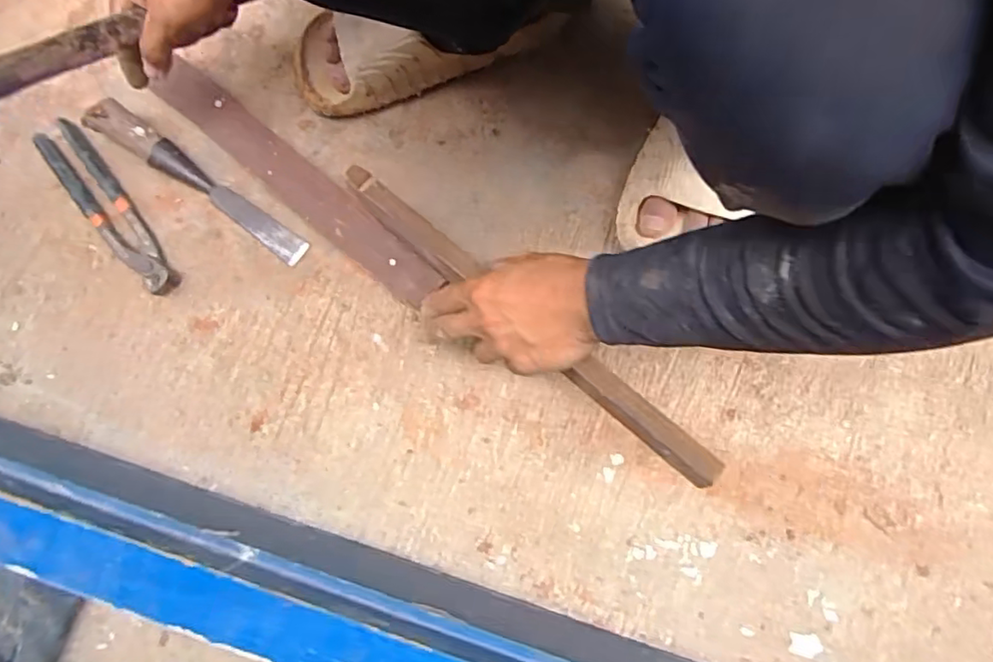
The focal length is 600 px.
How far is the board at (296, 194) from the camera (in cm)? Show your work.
Edges: (167, 75), (432, 293)
Real size ≈ 34.9 cm
Size in pixels = √((432 - 167)² + (293 - 75)²) = 343 px
Depth = focal length × real size / size in pixels = 600 × 34.9 / 343 = 61.0 cm
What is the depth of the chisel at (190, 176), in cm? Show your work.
Edges: (91, 107), (306, 254)
Real size ≈ 25.8 cm
Size in pixels = √((306 - 91)² + (254 - 107)²) = 260 px
Depth = focal length × real size / size in pixels = 600 × 25.8 / 260 = 59.5 cm
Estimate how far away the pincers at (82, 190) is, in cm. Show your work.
Edges: (56, 122), (173, 288)
Real size ≈ 20.2 cm
Size in pixels = √((173 - 56)² + (288 - 122)²) = 203 px
Depth = focal length × real size / size in pixels = 600 × 20.2 / 203 = 59.7 cm
